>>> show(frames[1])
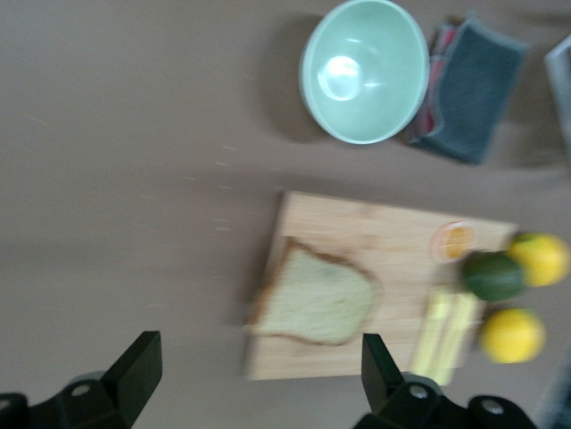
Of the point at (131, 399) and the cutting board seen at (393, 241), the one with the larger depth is the cutting board seen at (393, 241).
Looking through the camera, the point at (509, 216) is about 49 cm away.
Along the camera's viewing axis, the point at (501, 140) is 44 cm out.
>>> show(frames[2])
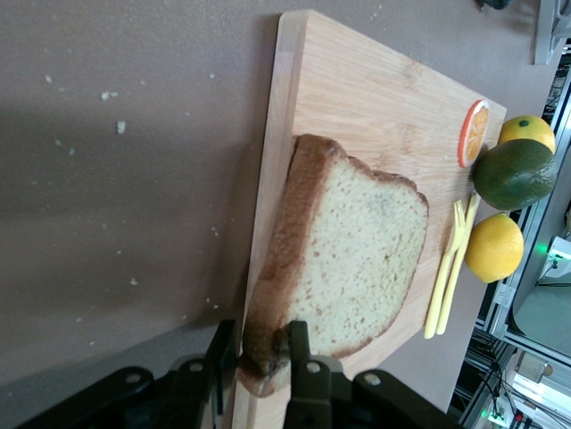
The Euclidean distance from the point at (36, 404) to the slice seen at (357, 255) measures 14 cm.
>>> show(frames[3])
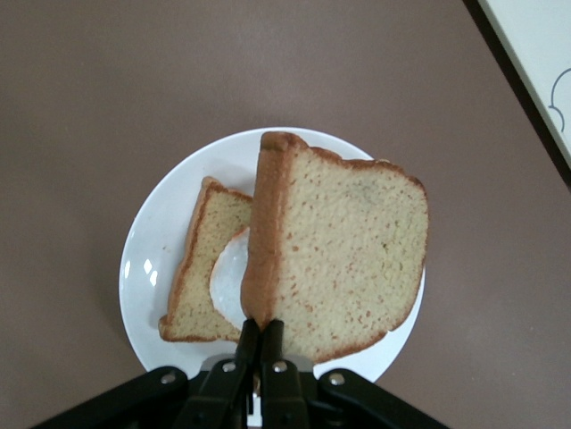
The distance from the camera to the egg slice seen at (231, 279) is 24 cm.
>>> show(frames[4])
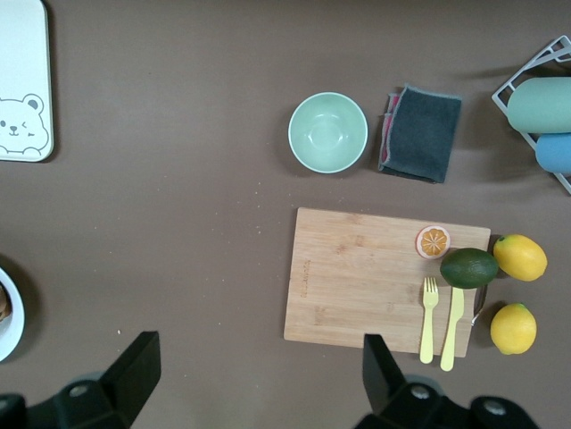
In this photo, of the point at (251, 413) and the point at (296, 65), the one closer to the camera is the point at (296, 65).
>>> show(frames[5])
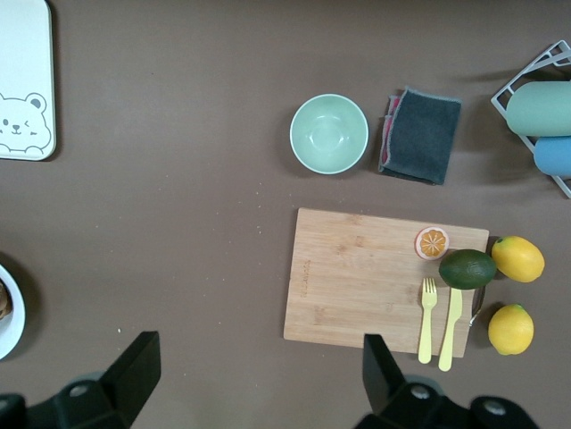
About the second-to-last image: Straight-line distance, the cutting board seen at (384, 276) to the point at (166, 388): 46 cm.
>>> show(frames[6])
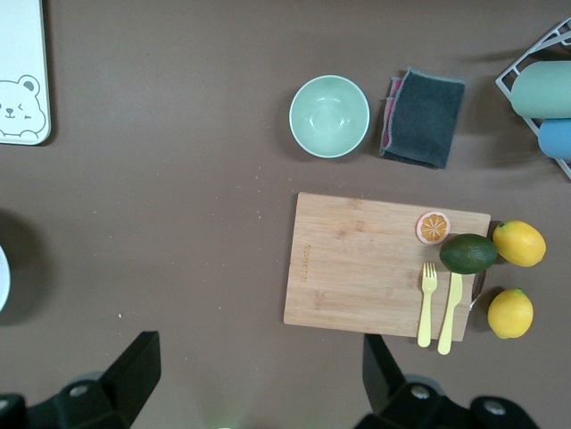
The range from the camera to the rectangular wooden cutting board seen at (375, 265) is 60 cm.
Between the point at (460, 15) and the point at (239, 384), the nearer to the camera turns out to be the point at (460, 15).
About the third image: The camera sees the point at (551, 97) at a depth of 31 cm.
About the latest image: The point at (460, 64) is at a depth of 55 cm.
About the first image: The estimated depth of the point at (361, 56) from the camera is 33 cm.
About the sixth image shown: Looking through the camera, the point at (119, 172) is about 59 cm away.
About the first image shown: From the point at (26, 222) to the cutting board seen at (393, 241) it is 38 cm.
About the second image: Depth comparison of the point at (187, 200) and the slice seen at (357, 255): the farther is the slice seen at (357, 255).
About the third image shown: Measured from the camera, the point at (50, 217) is 25 cm away.
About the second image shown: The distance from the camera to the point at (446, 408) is 71 cm.
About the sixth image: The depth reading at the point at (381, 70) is 55 cm.
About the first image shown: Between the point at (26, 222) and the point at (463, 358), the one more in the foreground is the point at (26, 222).
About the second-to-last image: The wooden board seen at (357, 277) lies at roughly 60 cm from the camera.
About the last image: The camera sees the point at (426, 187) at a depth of 59 cm.
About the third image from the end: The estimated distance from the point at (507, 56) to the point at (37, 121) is 78 cm.
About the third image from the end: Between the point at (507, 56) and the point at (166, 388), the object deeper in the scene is the point at (166, 388).
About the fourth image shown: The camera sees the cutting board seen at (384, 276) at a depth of 60 cm.
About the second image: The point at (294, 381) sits 11 cm from the camera.
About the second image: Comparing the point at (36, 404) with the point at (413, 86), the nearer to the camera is the point at (36, 404).
